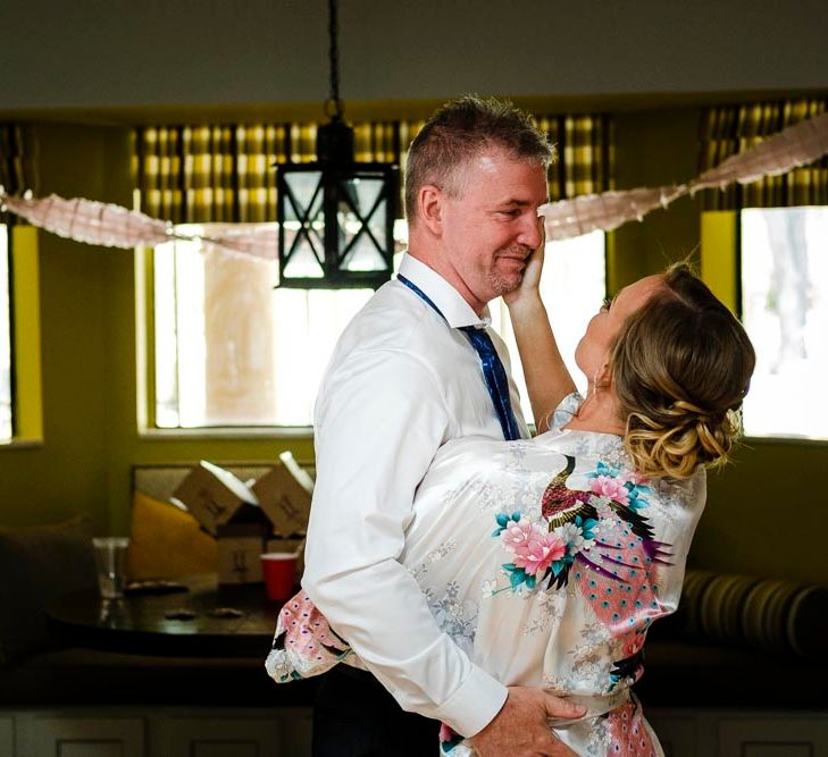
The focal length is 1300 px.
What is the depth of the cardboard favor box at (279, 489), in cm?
367.2
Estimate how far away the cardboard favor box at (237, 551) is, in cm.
360.2
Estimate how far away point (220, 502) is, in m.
3.861
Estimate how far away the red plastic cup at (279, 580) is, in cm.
337.9
